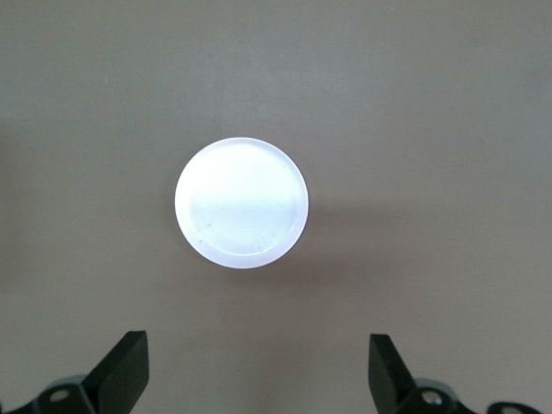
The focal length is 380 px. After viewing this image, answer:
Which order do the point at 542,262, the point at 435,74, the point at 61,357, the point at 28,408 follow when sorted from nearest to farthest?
the point at 28,408 < the point at 435,74 < the point at 542,262 < the point at 61,357

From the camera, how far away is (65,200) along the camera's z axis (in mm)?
544

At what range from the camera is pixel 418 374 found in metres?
0.581

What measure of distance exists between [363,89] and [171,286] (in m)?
0.395

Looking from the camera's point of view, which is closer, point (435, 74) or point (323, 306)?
point (435, 74)

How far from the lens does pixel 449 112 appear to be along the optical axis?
51.6 centimetres

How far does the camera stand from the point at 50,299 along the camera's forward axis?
0.570 meters

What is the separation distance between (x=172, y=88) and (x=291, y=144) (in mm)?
179

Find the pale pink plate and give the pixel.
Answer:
[242, 201]

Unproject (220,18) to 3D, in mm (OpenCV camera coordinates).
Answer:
(-74, -251, 500)

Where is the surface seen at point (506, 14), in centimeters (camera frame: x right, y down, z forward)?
(31.0, -25.9, 49.4)

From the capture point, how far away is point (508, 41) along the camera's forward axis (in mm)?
499

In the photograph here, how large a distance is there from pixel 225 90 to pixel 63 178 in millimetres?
260

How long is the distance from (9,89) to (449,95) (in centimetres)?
60.3

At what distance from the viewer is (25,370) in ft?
1.935

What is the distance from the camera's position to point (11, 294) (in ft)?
1.867

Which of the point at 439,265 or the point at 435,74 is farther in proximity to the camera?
the point at 439,265

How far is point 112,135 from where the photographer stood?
0.528m
